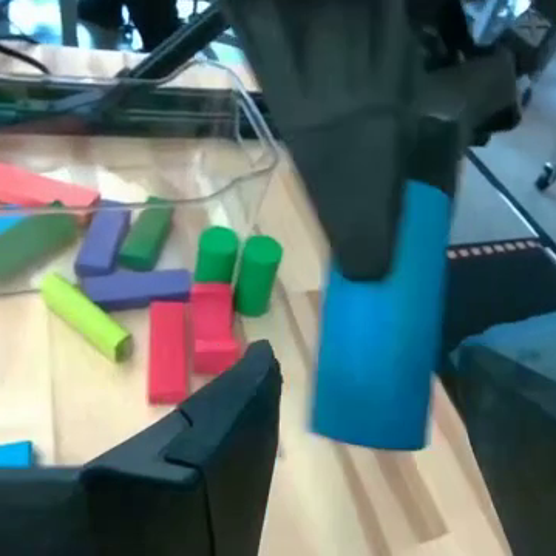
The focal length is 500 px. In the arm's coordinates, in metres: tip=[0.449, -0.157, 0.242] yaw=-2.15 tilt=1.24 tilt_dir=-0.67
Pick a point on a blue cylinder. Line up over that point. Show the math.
Blue cylinder: at (382, 315)
Spot straight below the gripper: (367, 373)
Error right in the image ≈ 0.002 m
Error up in the image ≈ 0.010 m
Image right, in the arm's axes = (cos(yaw), sin(yaw)) = (cos(-2.15), sin(-2.15)) = (-0.547, -0.837)
Image up, in the arm's axes = (-sin(yaw), cos(yaw)) = (0.837, -0.547)
Move = error right · image right + error up · image up = 0.002 · (-0.547, -0.837) + 0.010 · (0.837, -0.547) = (0.007, -0.007) m
Goal = tip + move = (0.449, -0.157) + (0.007, -0.007) = (0.456, -0.164) m
Distance to move = √(0.007² + (-0.007)²) = 0.010 m
Already lined up (within 0.02 m)? 0.010 < 0.02, so yes
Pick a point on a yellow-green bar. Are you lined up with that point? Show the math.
Yellow-green bar: at (65, 300)
Spot straight below the gripper: (367, 373)
Error right in the image ≈ -0.147 m
Error up in the image ≈ 0.180 m
Image right, in the arm's axes = (cos(yaw), sin(yaw)) = (cos(-2.15), sin(-2.15)) = (-0.547, -0.837)
Image up, in the arm's axes = (-sin(yaw), cos(yaw)) = (0.837, -0.547)
Move = error right · image right + error up · image up = -0.147 · (-0.547, -0.837) + 0.180 · (0.837, -0.547) = (0.231, 0.025) m
Goal = tip + move = (0.449, -0.157) + (0.231, 0.025) = (0.680, -0.132) m
Distance to move = √(0.231² + 0.025²) = 0.232 m
Lined up (within 0.02 m)? 0.232 ≥ 0.02, so no
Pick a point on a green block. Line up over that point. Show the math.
Green block: at (149, 233)
Spot straight below the gripper: (367, 373)
Error right in the image ≈ -0.106 m
Error up in the image ≈ 0.235 m
Image right, in the arm's axes = (cos(yaw), sin(yaw)) = (cos(-2.15), sin(-2.15)) = (-0.547, -0.837)
Image up, in the arm's axes = (-sin(yaw), cos(yaw)) = (0.837, -0.547)
Move = error right · image right + error up · image up = -0.106 · (-0.547, -0.837) + 0.235 · (0.837, -0.547) = (0.255, -0.040) m
Goal = tip + move = (0.449, -0.157) + (0.255, -0.040) = (0.704, -0.197) m
Distance to move = √(0.255² + (-0.040)²) = 0.258 m
Already lined up (within 0.02 m)? 0.258 ≥ 0.02, so no
